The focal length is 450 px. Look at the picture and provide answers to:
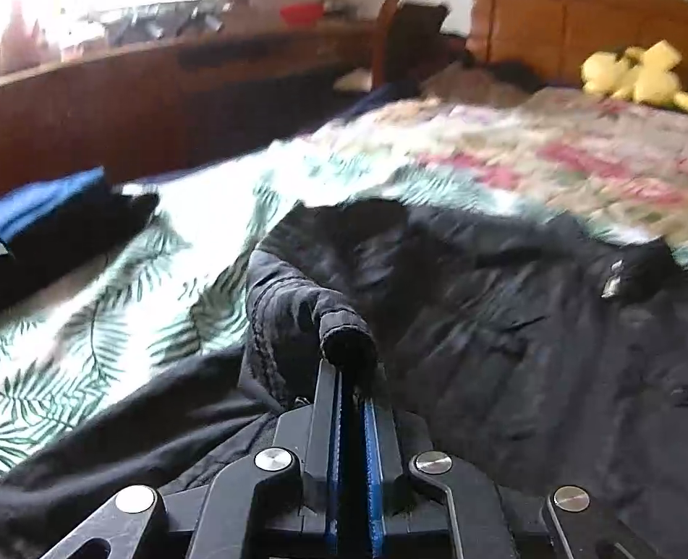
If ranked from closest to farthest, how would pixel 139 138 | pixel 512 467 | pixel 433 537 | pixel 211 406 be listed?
1. pixel 433 537
2. pixel 512 467
3. pixel 211 406
4. pixel 139 138

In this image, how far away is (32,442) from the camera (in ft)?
0.789

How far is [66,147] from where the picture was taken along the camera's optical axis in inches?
37.97

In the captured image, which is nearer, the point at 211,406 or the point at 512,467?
the point at 512,467

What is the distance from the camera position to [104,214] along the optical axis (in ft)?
1.582

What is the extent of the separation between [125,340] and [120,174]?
958 millimetres

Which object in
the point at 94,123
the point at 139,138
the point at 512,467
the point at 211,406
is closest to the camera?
the point at 512,467

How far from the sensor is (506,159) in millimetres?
818

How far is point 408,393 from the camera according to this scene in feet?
1.022

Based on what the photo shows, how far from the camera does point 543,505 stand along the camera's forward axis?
0.068 meters

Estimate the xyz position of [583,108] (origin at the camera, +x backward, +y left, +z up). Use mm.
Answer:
(-1244, -796, 558)

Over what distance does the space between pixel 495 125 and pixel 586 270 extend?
0.774m

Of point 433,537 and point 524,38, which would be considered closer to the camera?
point 433,537

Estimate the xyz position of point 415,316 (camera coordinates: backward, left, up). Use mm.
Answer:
(-388, -63, -33)

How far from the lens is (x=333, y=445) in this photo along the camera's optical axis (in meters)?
0.088

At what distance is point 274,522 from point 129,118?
1.280 meters

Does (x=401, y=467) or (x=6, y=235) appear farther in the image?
(x=6, y=235)

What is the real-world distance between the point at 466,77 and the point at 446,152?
0.808 metres

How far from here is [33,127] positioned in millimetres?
867

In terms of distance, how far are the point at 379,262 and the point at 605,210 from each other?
44.3cm

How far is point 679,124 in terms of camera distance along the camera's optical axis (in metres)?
1.091

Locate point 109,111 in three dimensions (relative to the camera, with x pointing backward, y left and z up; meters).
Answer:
(-1.033, 0.643, 0.451)

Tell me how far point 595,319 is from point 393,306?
0.649 ft
